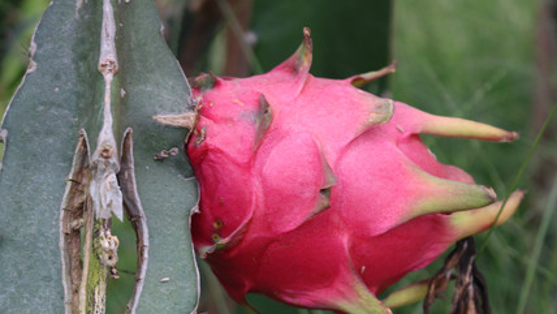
**Give the depth of the red dragon fruit located at (x=326, y=188) relative to the camera. [centimeters] Round it. Number only.**
49

**How far is point (x=152, y=81) from me, looking through this camera, in centimeters? Round it. Number only.**
52

**Point (x=255, y=111) is how far from the camera, in centimeters? Round it. Number only.**
52

